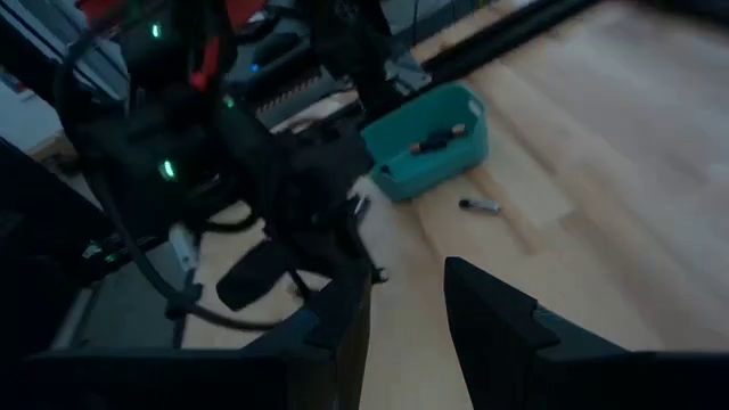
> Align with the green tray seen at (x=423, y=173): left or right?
Right.
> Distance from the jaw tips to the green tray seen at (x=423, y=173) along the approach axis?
About 310 millimetres.
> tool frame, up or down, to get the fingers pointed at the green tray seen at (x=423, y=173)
Down.
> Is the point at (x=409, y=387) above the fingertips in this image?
No.
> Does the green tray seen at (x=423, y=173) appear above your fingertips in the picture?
Yes.
